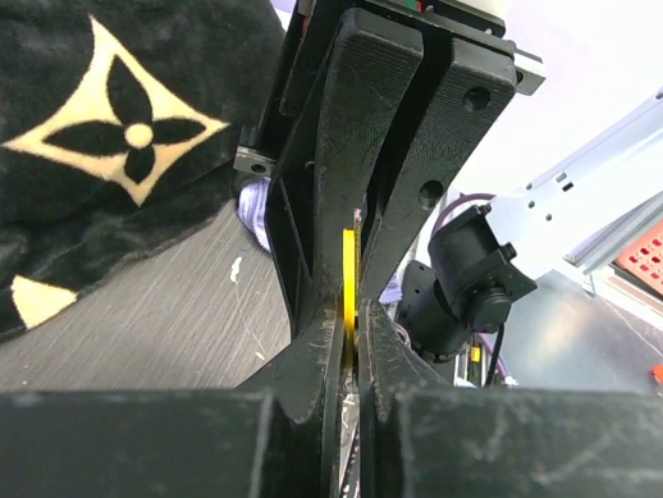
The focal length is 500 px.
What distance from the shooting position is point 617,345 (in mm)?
658

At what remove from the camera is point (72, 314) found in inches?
14.74

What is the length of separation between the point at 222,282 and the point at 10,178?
177mm

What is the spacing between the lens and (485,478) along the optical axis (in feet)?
0.100

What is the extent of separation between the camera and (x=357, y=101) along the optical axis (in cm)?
13.8

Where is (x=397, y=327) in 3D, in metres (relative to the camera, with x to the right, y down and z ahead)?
(0.066, 0.078, 0.497)

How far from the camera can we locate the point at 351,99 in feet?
0.451

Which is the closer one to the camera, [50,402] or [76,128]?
[50,402]

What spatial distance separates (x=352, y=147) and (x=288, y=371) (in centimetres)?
7.9

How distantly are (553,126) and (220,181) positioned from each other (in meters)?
0.449

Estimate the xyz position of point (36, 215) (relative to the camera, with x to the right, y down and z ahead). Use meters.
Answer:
(-0.215, -0.024, 0.373)

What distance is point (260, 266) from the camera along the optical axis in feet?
1.586

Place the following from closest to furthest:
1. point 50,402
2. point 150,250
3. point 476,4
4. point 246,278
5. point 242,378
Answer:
point 50,402 → point 476,4 → point 242,378 → point 150,250 → point 246,278

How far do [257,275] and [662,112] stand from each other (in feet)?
1.152

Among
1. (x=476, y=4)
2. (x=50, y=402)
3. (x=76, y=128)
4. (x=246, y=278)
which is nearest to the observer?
(x=50, y=402)

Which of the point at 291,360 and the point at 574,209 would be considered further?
the point at 574,209

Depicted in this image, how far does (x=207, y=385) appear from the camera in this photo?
1.252 ft

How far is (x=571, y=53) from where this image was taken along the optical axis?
60.1cm

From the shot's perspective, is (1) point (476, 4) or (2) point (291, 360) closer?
(2) point (291, 360)

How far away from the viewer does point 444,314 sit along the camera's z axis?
17.92 inches

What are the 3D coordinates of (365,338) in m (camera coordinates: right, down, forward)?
(0.007, 0.019, 0.107)

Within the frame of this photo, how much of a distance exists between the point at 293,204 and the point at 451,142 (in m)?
0.064

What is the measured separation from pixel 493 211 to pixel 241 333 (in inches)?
9.19
